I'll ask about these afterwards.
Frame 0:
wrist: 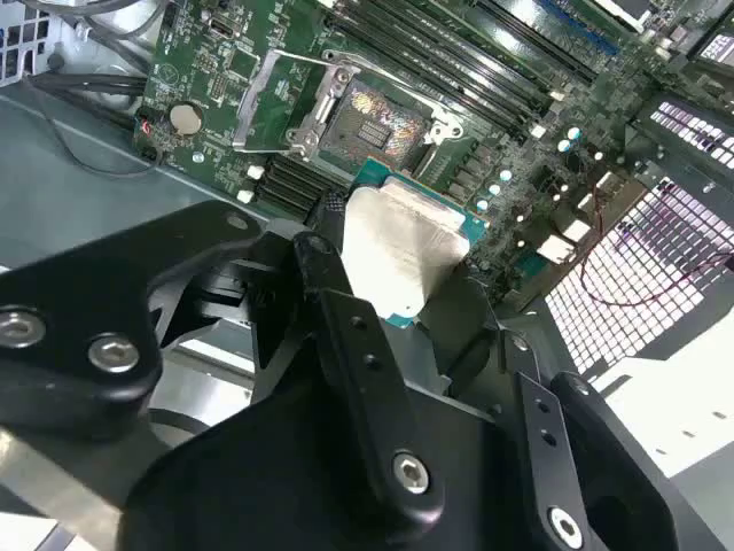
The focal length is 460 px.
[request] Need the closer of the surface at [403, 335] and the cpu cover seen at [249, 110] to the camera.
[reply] the cpu cover seen at [249, 110]
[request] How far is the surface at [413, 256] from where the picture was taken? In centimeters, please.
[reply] 14.6 cm
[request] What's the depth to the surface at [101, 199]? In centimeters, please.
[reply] 26.7 cm
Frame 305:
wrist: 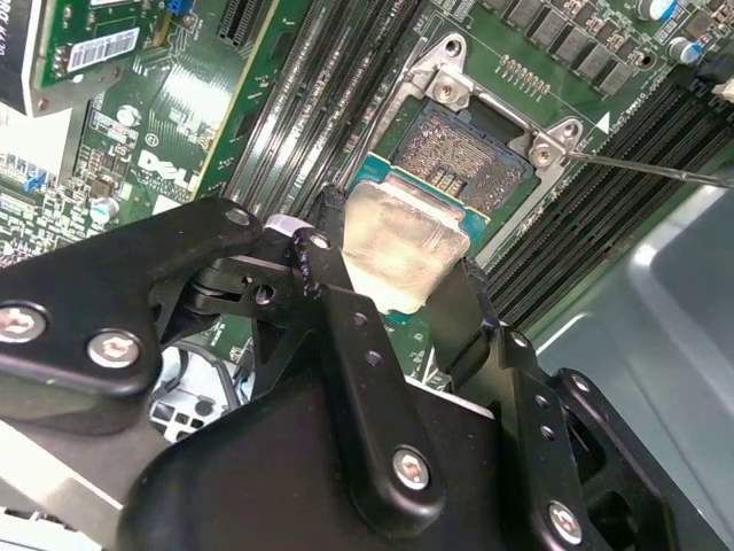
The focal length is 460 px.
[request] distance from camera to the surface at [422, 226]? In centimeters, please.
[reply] 14.2 cm
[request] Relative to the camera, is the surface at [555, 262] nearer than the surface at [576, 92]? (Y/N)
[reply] N
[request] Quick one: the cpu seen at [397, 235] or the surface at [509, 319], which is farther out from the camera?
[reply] the surface at [509, 319]
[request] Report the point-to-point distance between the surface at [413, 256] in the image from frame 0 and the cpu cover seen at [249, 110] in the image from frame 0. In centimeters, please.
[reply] 15.1 cm
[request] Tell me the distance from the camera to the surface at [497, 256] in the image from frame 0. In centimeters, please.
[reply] 35.8 cm
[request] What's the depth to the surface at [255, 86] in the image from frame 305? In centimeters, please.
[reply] 14.7 cm
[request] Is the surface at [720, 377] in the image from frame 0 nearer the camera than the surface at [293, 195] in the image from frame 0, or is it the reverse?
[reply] the surface at [293, 195] in the image from frame 0
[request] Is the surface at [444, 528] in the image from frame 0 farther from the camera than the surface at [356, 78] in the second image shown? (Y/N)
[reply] N
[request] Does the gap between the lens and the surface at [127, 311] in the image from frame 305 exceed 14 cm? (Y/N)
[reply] N
